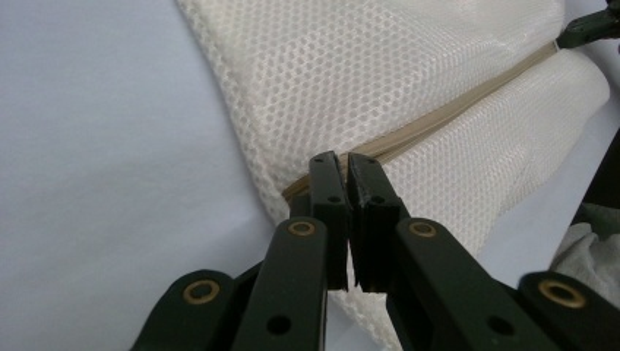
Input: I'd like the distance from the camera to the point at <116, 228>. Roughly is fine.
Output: 11 cm
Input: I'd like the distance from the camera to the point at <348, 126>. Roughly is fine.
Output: 15 cm
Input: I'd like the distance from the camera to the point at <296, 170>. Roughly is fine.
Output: 13 cm
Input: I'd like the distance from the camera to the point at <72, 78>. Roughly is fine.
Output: 11 cm
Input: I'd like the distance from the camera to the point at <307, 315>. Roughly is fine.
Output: 5 cm
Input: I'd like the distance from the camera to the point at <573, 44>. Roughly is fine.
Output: 32 cm
